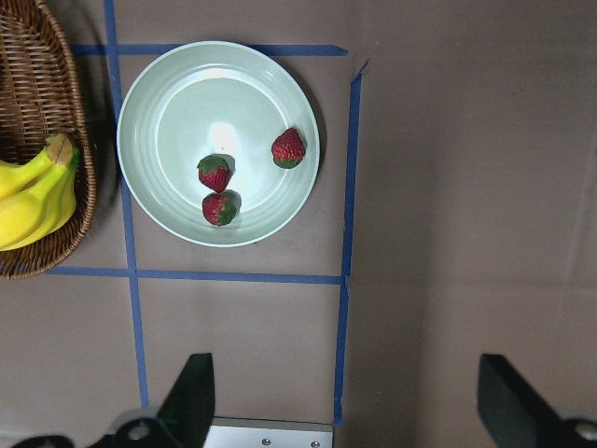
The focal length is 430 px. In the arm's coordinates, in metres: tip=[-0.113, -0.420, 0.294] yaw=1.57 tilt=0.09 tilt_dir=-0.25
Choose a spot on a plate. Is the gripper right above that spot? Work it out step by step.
Plate: at (187, 104)
Spot straight below the gripper: (320, 222)
Gap right in the picture ≈ -0.130 m
Gap up in the picture ≈ 0.125 m
Picture right, in the arm's axes = (cos(yaw), sin(yaw)) = (cos(1.57), sin(1.57)) = (0.001, 1.000)
Picture up, in the arm's axes = (-sin(yaw), cos(yaw)) = (-1.000, 0.001)
Move = gap right * picture right + gap up * picture up = -0.130 * (0.001, 1.000) + 0.125 * (-1.000, 0.001) = (-0.125, -0.130) m
New position = tip + move = (-0.113, -0.420) + (-0.125, -0.130) = (-0.238, -0.550) m
Distance to move = sqrt((-0.125)^2 + (-0.130)^2) = 0.180 m
Lined up (within 0.02 m)? 0.180 >= 0.02, so no
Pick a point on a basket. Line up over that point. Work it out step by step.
Basket: at (37, 140)
Spot straight below the gripper: (320, 222)
Gap right in the picture ≈ -0.290 m
Gap up in the picture ≈ 0.094 m
Picture right, in the arm's axes = (cos(yaw), sin(yaw)) = (cos(1.57), sin(1.57)) = (0.001, 1.000)
Picture up, in the arm's axes = (-sin(yaw), cos(yaw)) = (-1.000, 0.001)
Move = gap right * picture right + gap up * picture up = -0.290 * (0.001, 1.000) + 0.094 * (-1.000, 0.001) = (-0.094, -0.290) m
New position = tip + move = (-0.113, -0.420) + (-0.094, -0.290) = (-0.207, -0.710) m
Distance to move = sqrt((-0.094)^2 + (-0.290)^2) = 0.305 m
Lined up before the move (within 0.02 m)? 0.305 >= 0.02, so no
